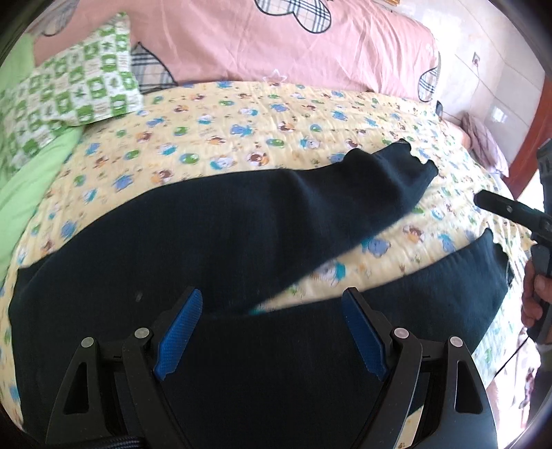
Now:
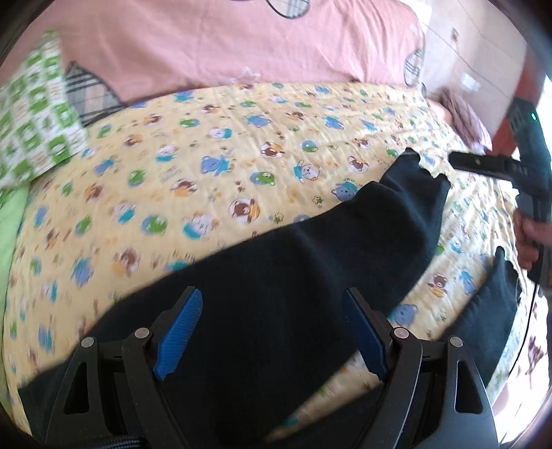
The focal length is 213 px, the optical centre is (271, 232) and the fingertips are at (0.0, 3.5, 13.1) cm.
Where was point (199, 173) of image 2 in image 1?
[229, 134]
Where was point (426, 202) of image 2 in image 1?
[410, 176]
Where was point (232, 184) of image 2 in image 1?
[251, 143]
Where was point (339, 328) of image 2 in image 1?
[315, 235]
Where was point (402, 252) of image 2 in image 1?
[380, 202]
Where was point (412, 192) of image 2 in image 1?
[398, 168]
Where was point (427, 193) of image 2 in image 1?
[413, 171]
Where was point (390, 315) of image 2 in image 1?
[364, 243]
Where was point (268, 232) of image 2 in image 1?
[270, 169]
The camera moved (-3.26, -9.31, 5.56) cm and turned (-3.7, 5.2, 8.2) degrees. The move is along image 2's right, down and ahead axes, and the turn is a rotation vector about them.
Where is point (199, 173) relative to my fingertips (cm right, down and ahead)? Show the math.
Match in image 1: (229, 134)
Lens distortion: too large to triangulate
Depth by eye ~ 23.2 cm
Right of the camera ~ -8.3 cm
Down from the camera ~ -6.8 cm
From the fingertips = (right, down, depth) - fingertips = (-8.3, -6.8, 23.2) - (0.0, 3.5, 13.1) = (-8.3, -10.3, 10.1) cm
Between the fingers? no
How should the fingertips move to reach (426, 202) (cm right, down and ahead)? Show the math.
Match in image 1: (410, 176)
Lens distortion: too large to triangulate
Depth by eye ~ 22.5 cm
Right of the camera ~ 20.5 cm
Down from the camera ~ -4.0 cm
From the fingertips = (right, down, depth) - fingertips = (20.5, -4.0, 22.5) - (0.0, 3.5, 13.1) = (20.5, -7.5, 9.4) cm
Between the fingers? no
